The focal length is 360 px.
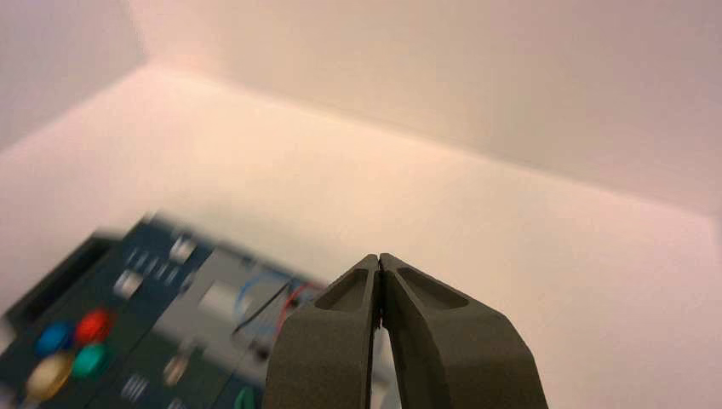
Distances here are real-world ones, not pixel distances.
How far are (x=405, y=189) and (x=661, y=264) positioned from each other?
366 millimetres

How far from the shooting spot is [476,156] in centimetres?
63.3

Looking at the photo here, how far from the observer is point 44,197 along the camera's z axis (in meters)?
0.57

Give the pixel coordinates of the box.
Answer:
[128, 342]

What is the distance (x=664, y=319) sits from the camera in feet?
1.44

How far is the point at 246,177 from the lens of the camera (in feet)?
1.98

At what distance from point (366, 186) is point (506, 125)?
0.788 ft

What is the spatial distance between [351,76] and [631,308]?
1.735 ft

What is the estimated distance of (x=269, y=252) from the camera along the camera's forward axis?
0.51 metres

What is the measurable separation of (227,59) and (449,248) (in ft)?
1.85

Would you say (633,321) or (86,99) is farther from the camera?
(86,99)

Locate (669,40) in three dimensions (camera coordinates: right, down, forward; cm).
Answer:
(36.1, -18.9, 41.8)

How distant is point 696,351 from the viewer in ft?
1.36

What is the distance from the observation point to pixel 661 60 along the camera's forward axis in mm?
434

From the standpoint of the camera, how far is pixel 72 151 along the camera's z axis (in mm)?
647

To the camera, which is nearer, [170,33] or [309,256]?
[309,256]

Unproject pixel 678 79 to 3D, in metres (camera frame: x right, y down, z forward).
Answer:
(0.391, -0.151, 0.441)
